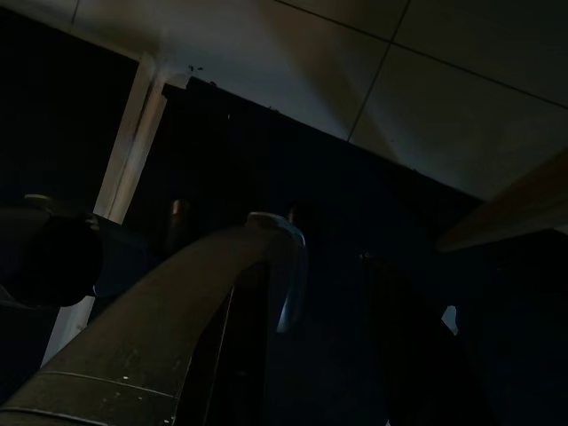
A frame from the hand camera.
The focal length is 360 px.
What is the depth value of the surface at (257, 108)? 64.7 cm
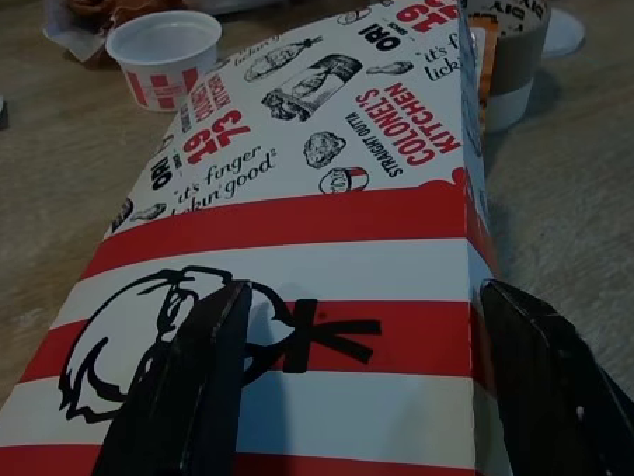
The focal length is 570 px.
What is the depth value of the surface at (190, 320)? 9.7 cm
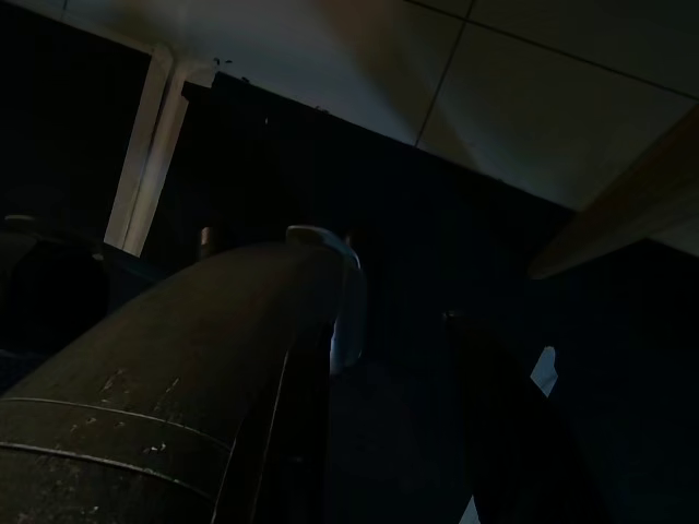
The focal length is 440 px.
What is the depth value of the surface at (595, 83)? 57.9 cm
